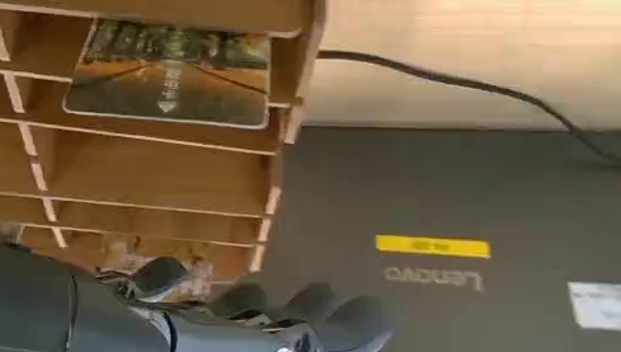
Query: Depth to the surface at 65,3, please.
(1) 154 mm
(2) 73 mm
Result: 1
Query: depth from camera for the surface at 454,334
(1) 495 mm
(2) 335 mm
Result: 2
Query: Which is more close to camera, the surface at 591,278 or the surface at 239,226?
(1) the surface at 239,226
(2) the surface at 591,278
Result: 1
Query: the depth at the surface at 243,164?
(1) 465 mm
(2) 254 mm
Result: 2
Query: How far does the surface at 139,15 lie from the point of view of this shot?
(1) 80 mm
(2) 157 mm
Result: 2
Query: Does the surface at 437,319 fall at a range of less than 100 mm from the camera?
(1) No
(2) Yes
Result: 1
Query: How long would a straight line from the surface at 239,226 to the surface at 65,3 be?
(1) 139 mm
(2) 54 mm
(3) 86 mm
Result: 1
